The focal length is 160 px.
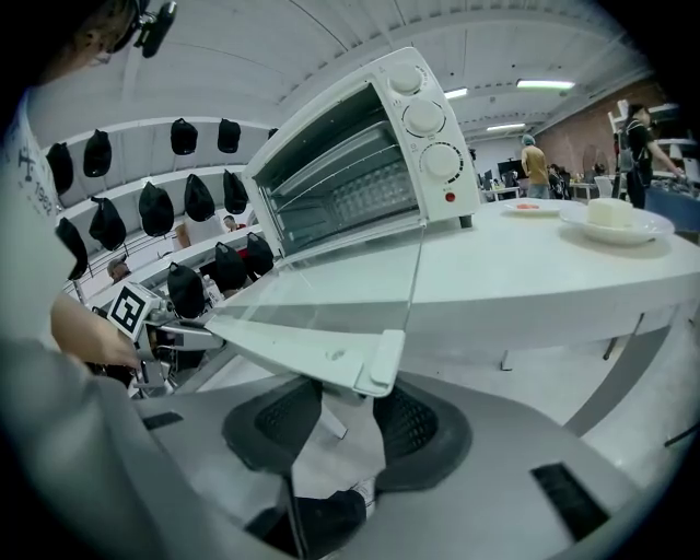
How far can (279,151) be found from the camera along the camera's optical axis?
0.26 m

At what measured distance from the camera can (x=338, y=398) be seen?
0.10 meters

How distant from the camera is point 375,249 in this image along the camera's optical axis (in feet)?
0.78

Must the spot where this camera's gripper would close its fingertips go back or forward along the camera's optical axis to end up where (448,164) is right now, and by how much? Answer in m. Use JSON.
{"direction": "forward", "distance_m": 0.044}

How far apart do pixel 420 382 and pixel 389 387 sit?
0.02 m

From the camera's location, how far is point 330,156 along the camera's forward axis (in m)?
0.25

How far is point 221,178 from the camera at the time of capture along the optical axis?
76.6cm

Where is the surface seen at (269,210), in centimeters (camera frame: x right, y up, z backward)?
(-19.0, 17.8, -35.2)

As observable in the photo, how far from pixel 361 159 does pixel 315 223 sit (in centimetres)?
25.1

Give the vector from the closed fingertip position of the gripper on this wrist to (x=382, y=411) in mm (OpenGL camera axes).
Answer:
(26, -21, 25)

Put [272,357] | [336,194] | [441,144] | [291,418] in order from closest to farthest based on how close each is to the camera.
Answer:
[291,418]
[272,357]
[441,144]
[336,194]

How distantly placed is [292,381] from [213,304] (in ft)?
3.12

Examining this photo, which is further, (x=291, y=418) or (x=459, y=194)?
(x=459, y=194)

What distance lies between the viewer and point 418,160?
0.17m

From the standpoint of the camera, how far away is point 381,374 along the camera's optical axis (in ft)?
0.22

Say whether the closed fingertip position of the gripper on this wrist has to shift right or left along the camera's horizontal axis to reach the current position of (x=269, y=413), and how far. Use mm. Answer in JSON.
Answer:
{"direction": "left", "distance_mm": 27}

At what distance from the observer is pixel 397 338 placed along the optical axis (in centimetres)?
8.1

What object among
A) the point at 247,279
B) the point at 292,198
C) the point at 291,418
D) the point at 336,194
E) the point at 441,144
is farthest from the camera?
the point at 247,279

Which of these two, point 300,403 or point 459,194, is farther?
point 459,194

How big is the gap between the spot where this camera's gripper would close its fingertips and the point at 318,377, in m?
0.03

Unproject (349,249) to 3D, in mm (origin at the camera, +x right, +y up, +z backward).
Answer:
(1, 60, -277)

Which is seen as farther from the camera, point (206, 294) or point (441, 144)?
point (206, 294)

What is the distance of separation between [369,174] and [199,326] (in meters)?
0.52

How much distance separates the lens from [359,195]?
0.46m

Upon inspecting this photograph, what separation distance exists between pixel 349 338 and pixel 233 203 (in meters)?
1.06

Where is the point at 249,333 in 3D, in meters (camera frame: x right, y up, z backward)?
(-0.091, -0.044, -0.135)

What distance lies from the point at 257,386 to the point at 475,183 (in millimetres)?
276
